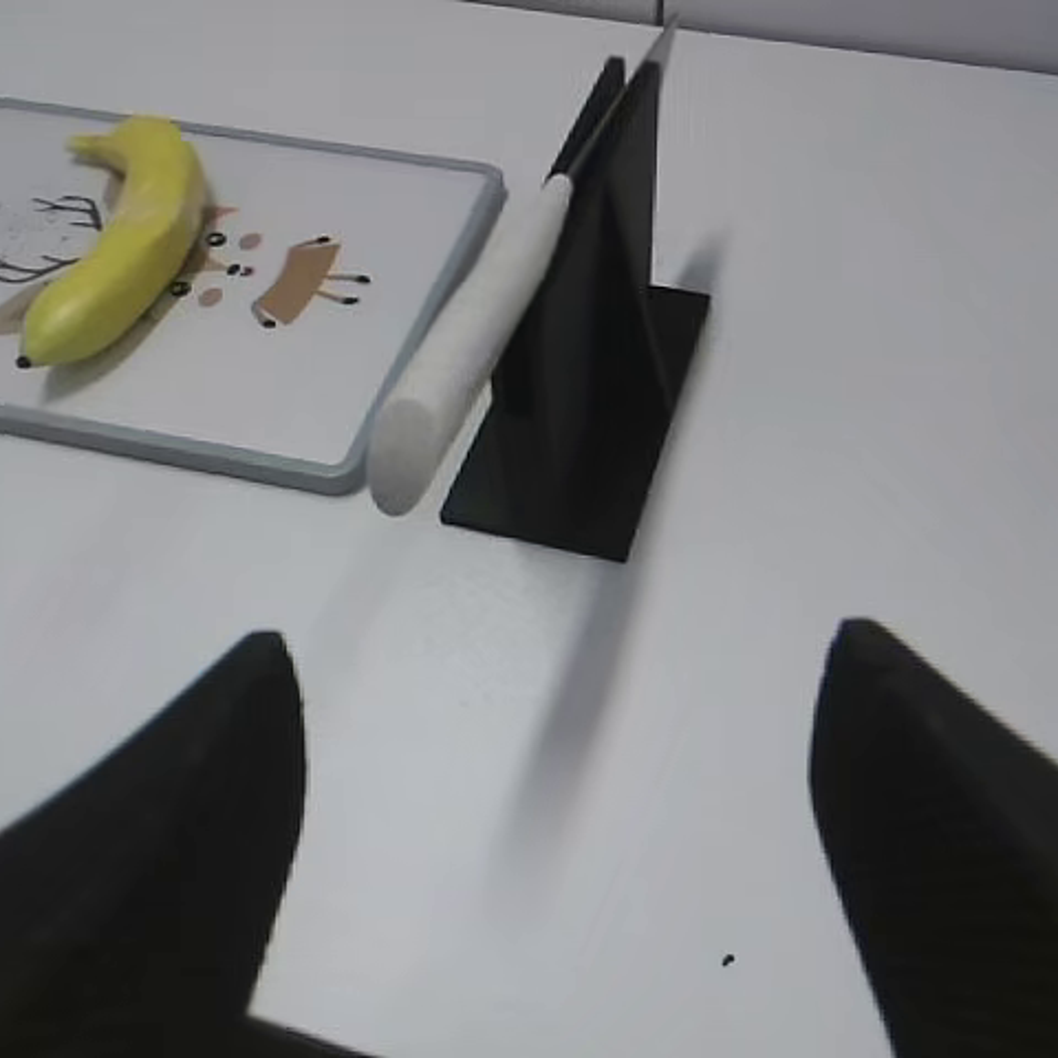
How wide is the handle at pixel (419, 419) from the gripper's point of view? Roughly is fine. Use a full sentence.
The handle at pixel (419, 419) has a width of 2 centimeters.
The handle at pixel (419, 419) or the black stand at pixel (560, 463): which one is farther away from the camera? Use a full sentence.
Of the handle at pixel (419, 419) and the black stand at pixel (560, 463), the one with the larger depth is the black stand.
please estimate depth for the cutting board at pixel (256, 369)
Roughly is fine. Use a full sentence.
From the lens, the cutting board at pixel (256, 369) is about 48 centimeters away.
